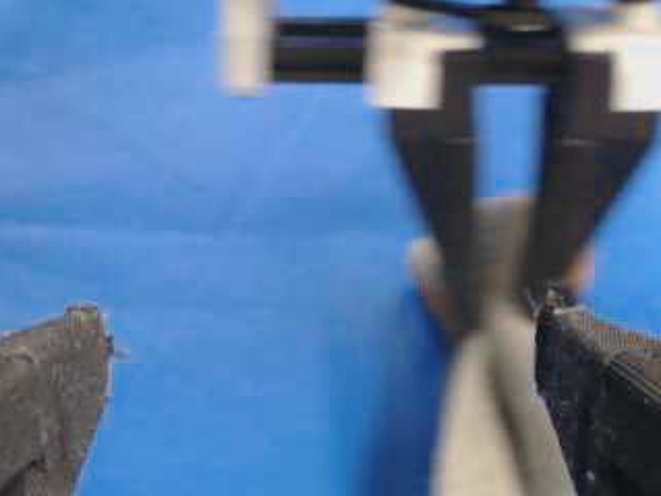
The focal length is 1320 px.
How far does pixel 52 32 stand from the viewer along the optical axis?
47.0 centimetres

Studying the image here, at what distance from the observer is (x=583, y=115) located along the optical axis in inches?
11.38

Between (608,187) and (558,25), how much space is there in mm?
38

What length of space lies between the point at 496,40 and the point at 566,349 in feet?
0.488

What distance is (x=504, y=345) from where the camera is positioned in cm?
33.2

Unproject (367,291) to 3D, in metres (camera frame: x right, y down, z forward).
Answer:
(0.011, 0.013, 0.400)

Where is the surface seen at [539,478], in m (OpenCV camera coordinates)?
(0.051, 0.056, 0.318)

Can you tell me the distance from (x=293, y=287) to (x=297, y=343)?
0.067 ft

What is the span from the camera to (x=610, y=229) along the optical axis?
410 millimetres

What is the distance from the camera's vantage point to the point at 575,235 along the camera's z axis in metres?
0.309

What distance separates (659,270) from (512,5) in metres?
0.137

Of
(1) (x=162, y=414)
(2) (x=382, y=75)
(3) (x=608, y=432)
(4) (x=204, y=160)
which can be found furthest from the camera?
(4) (x=204, y=160)

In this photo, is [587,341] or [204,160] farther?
[204,160]

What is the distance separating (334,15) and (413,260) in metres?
0.113

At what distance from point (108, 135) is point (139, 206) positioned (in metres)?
0.033

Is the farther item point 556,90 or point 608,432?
point 556,90

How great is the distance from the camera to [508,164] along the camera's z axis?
1.398 feet

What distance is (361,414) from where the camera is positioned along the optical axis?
374 millimetres

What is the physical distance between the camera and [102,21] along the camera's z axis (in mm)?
472

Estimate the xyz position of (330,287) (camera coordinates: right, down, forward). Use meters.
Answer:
(0.000, 0.012, 0.401)

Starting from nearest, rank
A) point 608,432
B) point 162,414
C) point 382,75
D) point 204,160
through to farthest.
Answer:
1. point 608,432
2. point 382,75
3. point 162,414
4. point 204,160

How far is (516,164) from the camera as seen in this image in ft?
1.398

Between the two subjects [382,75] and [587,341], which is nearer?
[587,341]
